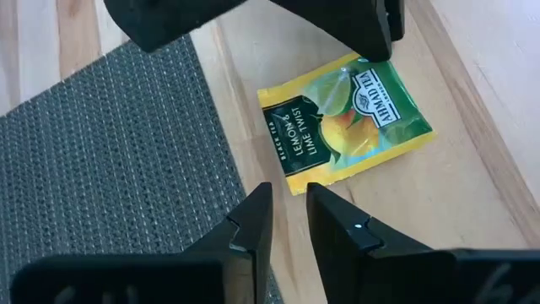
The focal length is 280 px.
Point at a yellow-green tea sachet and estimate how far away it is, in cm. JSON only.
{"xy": [346, 121], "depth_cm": 14.8}
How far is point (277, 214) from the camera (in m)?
0.15
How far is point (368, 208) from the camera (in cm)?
13.9
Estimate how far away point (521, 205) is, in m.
0.12
